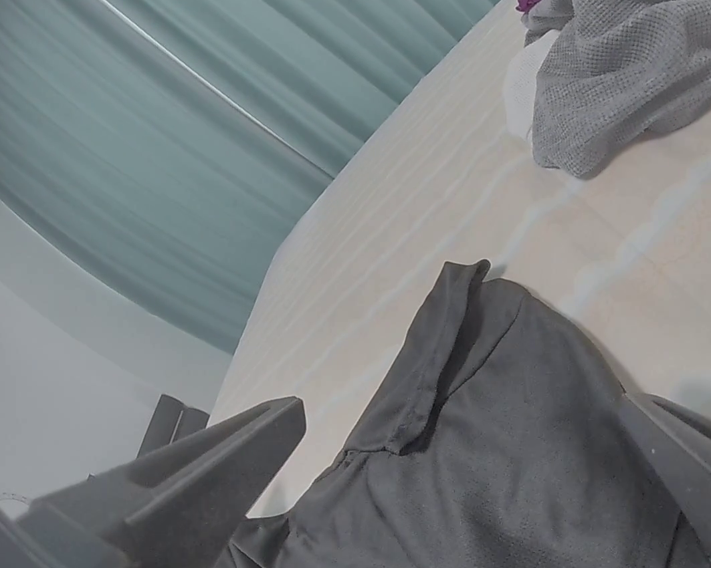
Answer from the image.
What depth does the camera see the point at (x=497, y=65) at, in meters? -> Roughly 0.440 m from the viewpoint.
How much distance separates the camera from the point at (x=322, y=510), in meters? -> It's about 0.254 m away.
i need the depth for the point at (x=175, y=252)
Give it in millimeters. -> Approximately 1975 mm.
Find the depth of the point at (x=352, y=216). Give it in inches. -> That's 26.3 in.
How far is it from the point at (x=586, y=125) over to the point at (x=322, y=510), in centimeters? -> Best guess: 32.6 cm.
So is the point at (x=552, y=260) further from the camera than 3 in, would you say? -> yes
